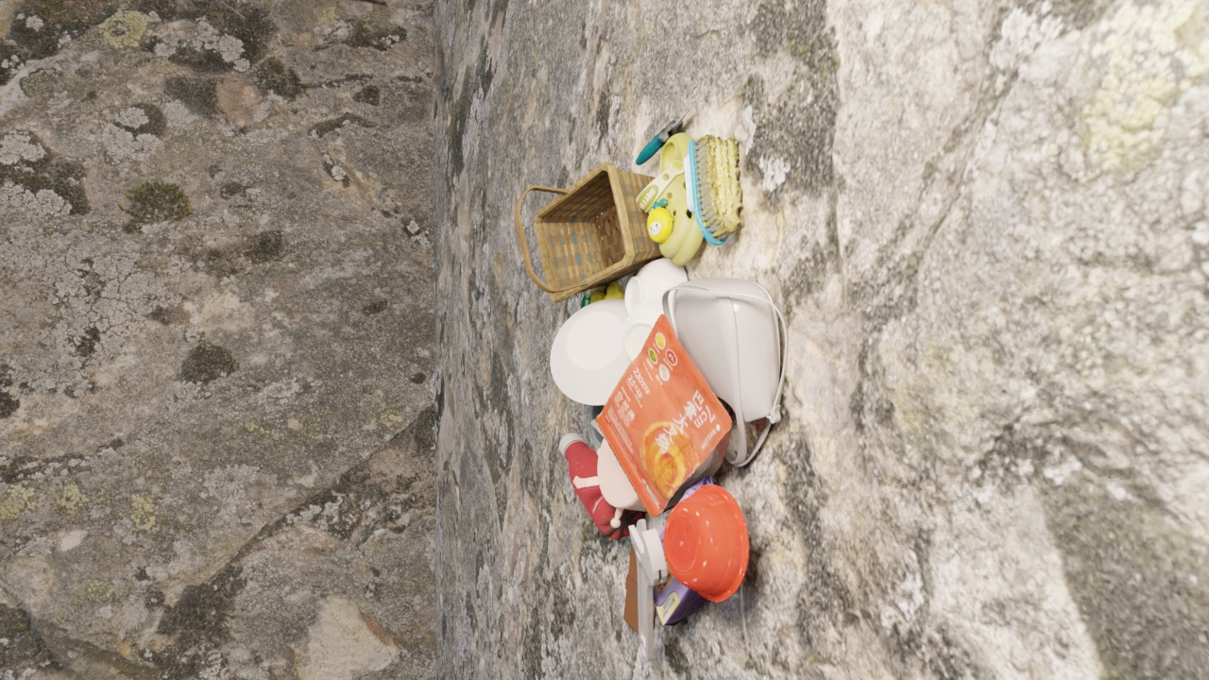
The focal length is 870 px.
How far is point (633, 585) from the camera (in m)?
1.272
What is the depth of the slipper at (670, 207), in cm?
116.2
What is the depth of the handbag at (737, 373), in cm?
99.4
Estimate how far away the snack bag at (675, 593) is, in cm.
107.5
